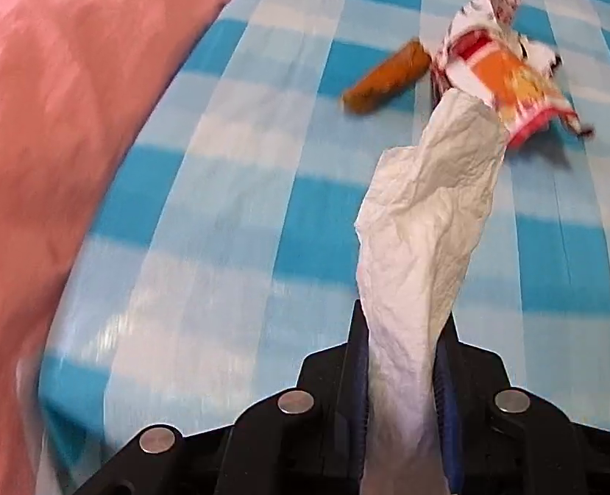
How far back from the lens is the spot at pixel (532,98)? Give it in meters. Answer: Looks like 0.211 meters.
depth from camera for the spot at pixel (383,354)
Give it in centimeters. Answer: I'd say 9.5 centimeters.
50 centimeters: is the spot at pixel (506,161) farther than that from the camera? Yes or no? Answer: no
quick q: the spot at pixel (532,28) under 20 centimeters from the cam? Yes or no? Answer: no
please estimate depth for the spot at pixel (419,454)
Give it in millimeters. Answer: Maybe 88 millimeters.
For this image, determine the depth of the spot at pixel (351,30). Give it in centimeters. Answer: It's 27.5 centimeters away.
